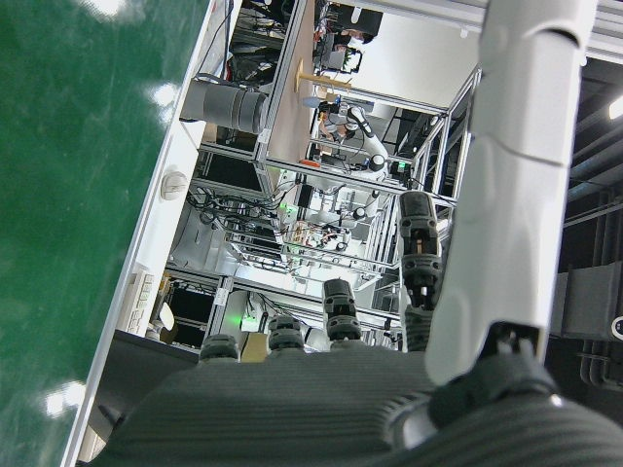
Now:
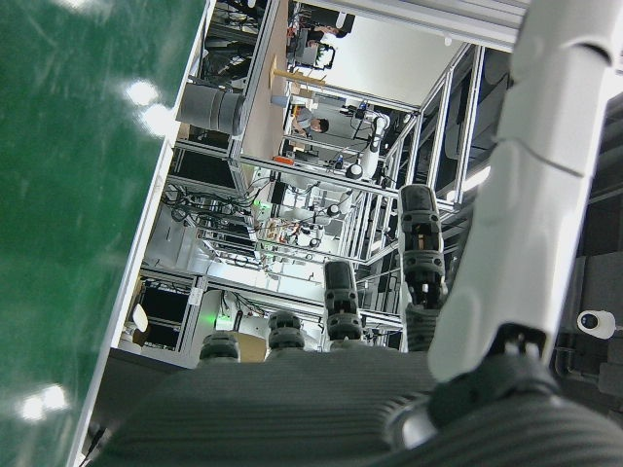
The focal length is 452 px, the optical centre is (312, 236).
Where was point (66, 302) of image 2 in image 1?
[69, 268]
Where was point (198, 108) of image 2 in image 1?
[219, 107]
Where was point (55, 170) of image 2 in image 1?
[54, 138]
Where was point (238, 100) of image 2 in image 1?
[258, 99]
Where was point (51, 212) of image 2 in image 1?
[50, 178]
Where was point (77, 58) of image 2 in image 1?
[74, 33]
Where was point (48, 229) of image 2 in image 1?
[48, 194]
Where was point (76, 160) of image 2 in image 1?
[76, 131]
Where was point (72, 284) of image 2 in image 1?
[75, 252]
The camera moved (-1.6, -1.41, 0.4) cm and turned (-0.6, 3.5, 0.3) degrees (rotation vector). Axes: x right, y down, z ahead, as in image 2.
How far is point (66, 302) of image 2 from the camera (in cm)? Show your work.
Match in image 1: (69, 268)
Lens distortion: small
Corrected for the turn = (69, 268) rotated by (0.6, -3.5, -0.3) degrees = (33, 266)
Parallax in y = 266 - 302 = -36 px
Pixels from centre = 266 - 236 = 30 px
Depth = (focal length * move down - pixels from centre * move ahead) / parallax = (452 * (-1.41) - 30 * 0.4) / (-36) = (-637.32 - 12) / (-36) = -649.32 / (-36) = 18.0 cm
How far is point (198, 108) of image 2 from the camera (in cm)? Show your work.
Match in image 1: (219, 107)
Lens distortion: small
Corrected for the turn = (219, 107) rotated by (0.6, -3.5, -0.3) degrees = (189, 100)
Parallax in x = 189 - 198 = -9 px, too small to triangulate
Depth by eye ~ 77.6 cm
